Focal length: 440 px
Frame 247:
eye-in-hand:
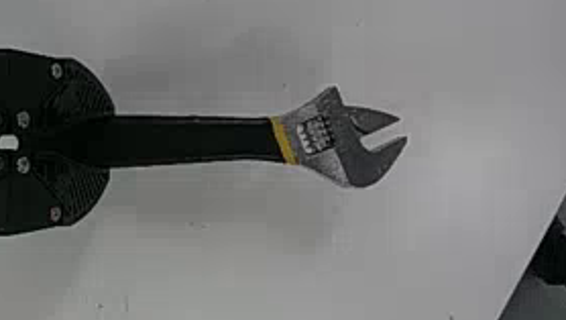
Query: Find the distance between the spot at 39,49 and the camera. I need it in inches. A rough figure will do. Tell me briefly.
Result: The depth is 8in.
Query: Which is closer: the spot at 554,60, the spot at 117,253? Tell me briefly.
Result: Should be the spot at 117,253.
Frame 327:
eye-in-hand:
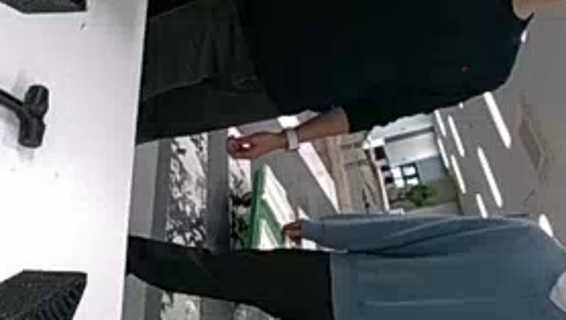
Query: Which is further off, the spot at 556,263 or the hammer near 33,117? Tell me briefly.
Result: The spot at 556,263 is further away.
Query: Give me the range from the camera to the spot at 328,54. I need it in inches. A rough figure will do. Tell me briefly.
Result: Looks like 37in.
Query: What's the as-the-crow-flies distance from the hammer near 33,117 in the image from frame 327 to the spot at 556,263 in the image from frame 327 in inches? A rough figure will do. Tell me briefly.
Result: Approximately 50in.
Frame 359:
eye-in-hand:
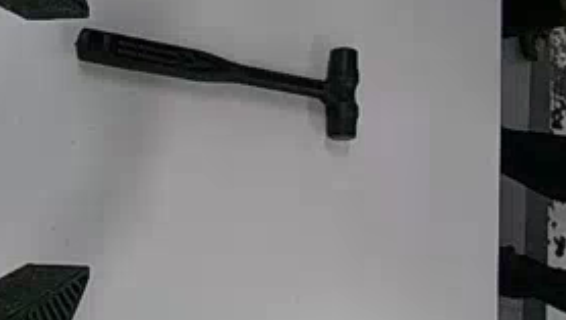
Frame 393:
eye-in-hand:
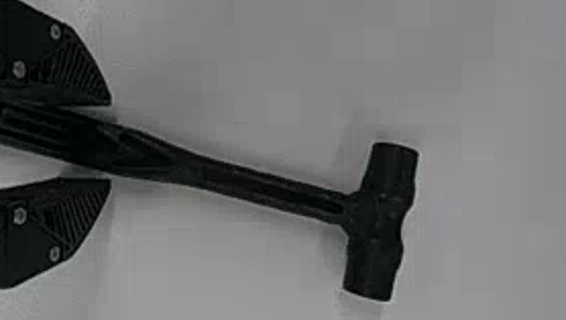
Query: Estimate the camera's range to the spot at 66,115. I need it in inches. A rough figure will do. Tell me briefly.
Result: It's about 7in away.
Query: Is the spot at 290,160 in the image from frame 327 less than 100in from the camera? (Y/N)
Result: N.
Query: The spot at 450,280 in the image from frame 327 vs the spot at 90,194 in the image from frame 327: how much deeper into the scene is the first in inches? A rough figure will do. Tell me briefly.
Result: Depth difference is 26in.
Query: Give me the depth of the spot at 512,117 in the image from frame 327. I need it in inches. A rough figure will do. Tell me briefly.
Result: Approximately 239in.
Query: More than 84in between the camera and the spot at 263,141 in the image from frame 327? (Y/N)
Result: N.
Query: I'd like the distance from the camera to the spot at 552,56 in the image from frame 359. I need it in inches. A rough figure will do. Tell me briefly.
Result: About 70in from the camera.
